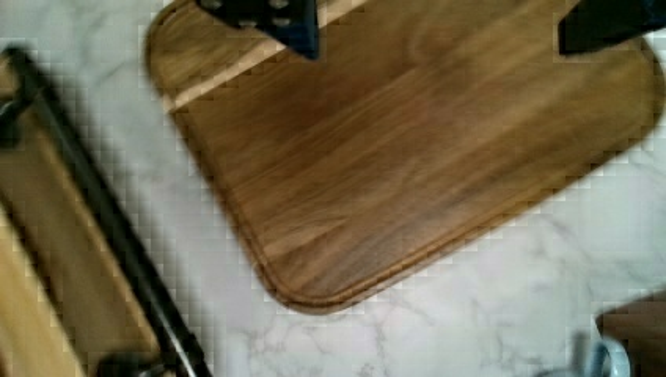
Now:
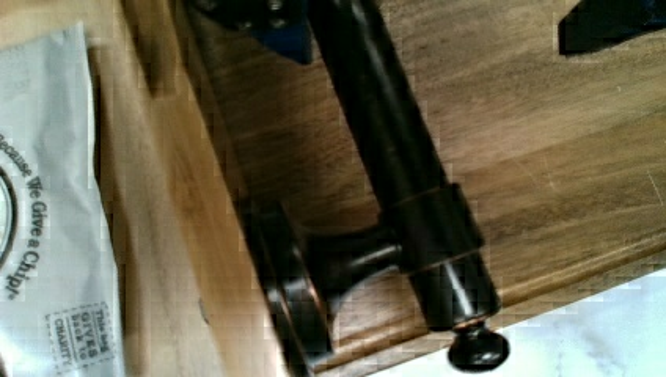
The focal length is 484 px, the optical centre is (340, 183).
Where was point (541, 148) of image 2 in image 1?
[510, 131]
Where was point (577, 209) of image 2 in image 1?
[534, 158]
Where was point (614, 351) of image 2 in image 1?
[569, 226]
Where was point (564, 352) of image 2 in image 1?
[541, 232]
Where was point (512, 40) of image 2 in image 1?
[484, 76]
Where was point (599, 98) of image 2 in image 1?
[537, 96]
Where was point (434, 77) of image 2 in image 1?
[446, 106]
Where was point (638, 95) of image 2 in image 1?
[559, 89]
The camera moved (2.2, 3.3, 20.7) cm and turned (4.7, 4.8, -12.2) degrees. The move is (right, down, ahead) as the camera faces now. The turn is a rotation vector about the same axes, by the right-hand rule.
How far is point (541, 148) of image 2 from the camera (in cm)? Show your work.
In image 1: (510, 131)
Lens distortion: small
Without the rotation = (510, 131) rotated by (-4.7, -4.8, 12.2) degrees = (468, 203)
Disparity in x = 468 - 541 = -73 px
Pixels from centre = 468 - 340 = 128 px
Depth = (focal length * move right - pixels from centre * move ahead) / disparity = (484 * 2.2 - 128 * 20.7) / (-73) = (1064.8 - 2649.6) / (-73) = -1584.8 / (-73) = 21.7 cm
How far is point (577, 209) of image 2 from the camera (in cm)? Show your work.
In image 1: (534, 158)
Lens distortion: small
Without the rotation = (534, 158) rotated by (-4.7, -4.8, 12.2) degrees = (486, 234)
Disparity in x = 486 - 577 = -91 px
Pixels from centre = 486 - 340 = 146 px
Depth = (focal length * move right - pixels from centre * move ahead) / disparity = (484 * 2.2 - 146 * 20.7) / (-91) = (1064.8 - 3022.2) / (-91) = -1957.4 / (-91) = 21.5 cm
